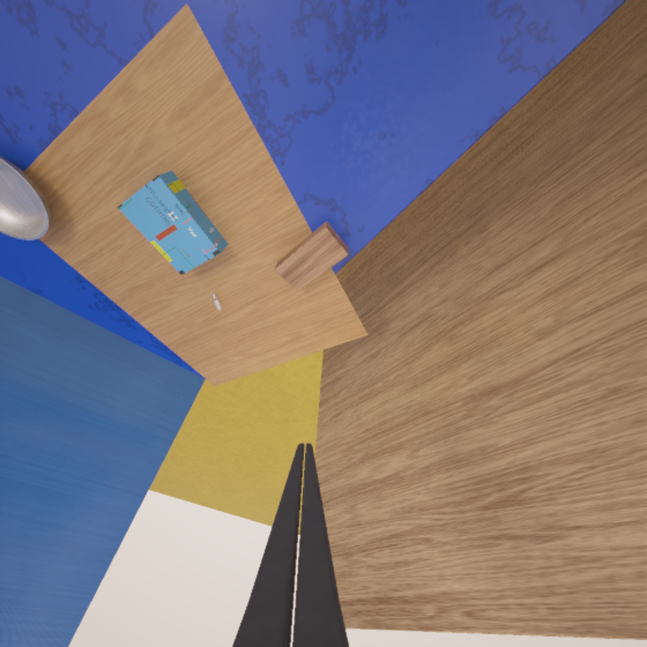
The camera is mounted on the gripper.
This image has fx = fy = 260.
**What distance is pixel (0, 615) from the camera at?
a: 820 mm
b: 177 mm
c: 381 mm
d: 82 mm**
c

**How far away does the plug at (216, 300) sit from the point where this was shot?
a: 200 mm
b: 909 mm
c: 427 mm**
c

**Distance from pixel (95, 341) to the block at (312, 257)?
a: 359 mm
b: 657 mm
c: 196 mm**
b

